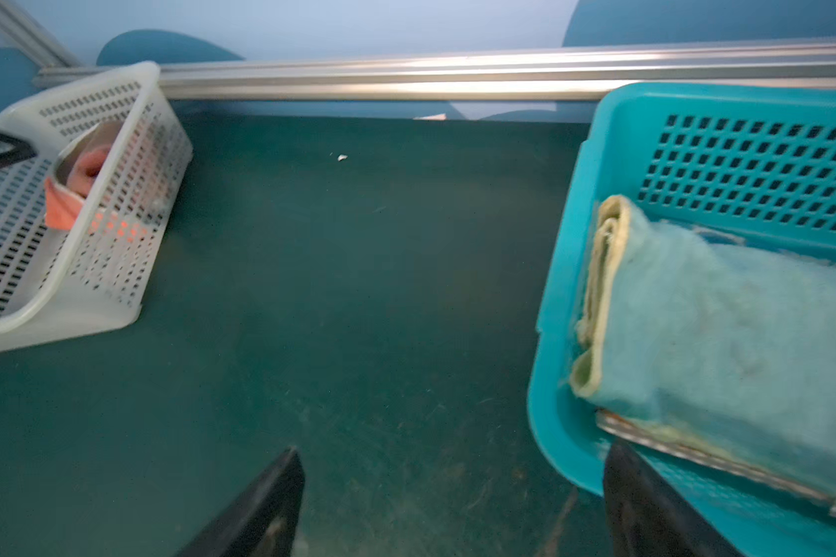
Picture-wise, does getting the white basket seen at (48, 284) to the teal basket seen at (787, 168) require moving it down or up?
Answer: up
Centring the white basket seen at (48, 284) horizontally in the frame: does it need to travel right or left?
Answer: right
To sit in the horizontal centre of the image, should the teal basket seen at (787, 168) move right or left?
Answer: left
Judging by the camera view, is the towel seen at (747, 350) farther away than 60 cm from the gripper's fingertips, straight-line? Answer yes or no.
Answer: no
